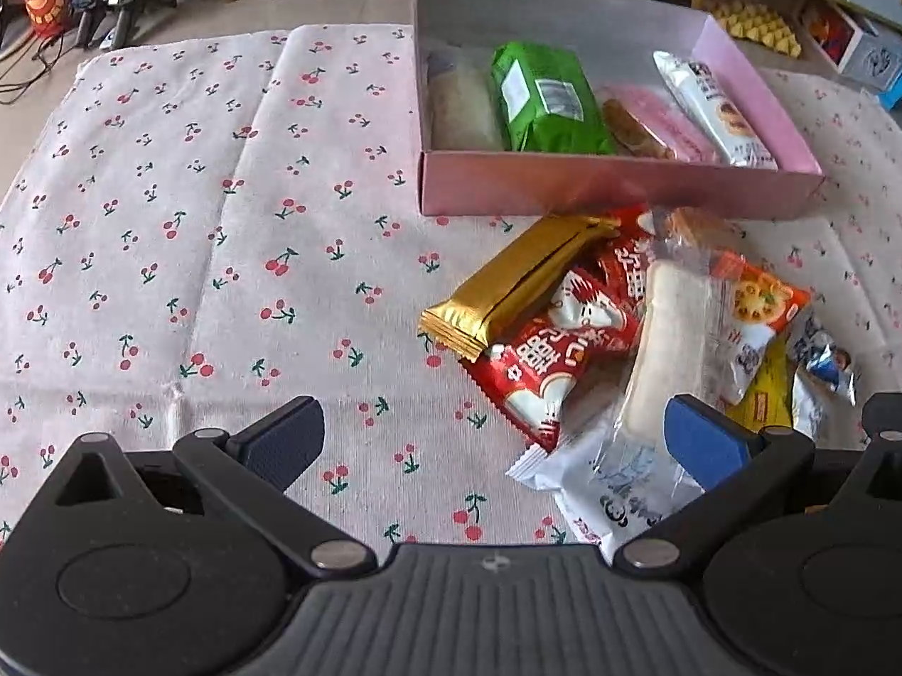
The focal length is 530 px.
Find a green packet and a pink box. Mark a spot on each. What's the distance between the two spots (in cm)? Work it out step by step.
Green packet: at (543, 90), depth ≈ 27.1 cm
Pink box: at (614, 35), depth ≈ 39.8 cm
Gap across the image ≈ 12.3 cm
Depth gap = 39.8 - 27.1 = 12.7 cm
Total distance = sqrt(gap across the image^2 + depth gap^2) = sqrt(12.3^2 + 12.7^2) = 17.7 cm
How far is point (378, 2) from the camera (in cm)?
101.7
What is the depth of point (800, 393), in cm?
21.8
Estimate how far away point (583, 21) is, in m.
0.386
